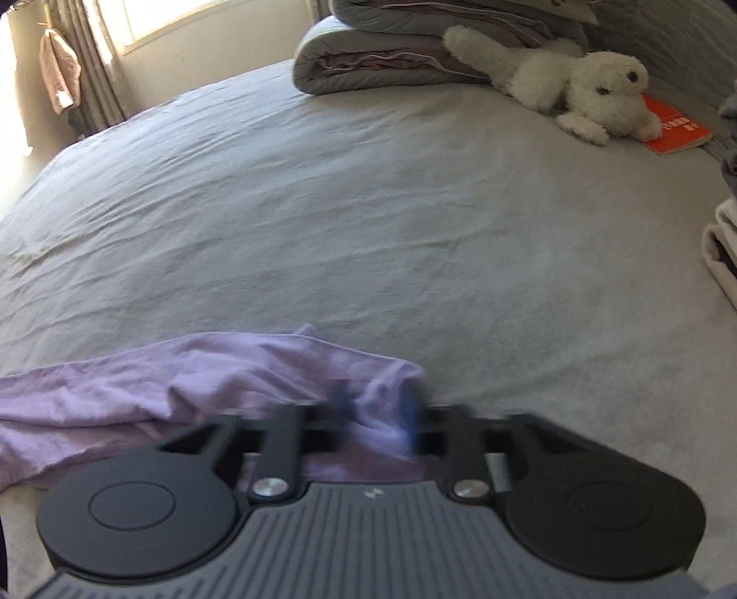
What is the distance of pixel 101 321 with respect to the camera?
230 millimetres

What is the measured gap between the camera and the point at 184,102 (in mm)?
884

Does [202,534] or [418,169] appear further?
[418,169]

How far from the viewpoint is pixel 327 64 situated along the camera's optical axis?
51.3cm

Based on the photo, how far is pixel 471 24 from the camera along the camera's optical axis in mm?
430

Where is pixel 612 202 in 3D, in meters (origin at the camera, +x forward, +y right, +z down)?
(0.240, 0.216, -0.093)

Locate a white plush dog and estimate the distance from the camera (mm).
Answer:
(575,87), 321 mm

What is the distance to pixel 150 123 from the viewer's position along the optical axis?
2.618ft

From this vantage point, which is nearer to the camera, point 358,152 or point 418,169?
point 418,169

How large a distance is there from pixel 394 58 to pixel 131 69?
240.7cm

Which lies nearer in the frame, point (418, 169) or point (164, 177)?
point (418, 169)

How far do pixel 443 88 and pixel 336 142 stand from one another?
0.256 metres

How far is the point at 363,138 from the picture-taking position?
36.3cm

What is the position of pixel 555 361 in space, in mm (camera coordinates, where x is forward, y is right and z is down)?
(161, 97, 29)

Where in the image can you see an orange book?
[677,126]

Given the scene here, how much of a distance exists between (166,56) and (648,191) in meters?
2.714

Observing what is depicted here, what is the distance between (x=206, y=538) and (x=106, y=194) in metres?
0.641

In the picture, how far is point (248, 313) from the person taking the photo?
0.211 metres

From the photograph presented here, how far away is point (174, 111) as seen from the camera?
803 mm

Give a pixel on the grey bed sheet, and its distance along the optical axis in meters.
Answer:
(368,230), 0.251 meters
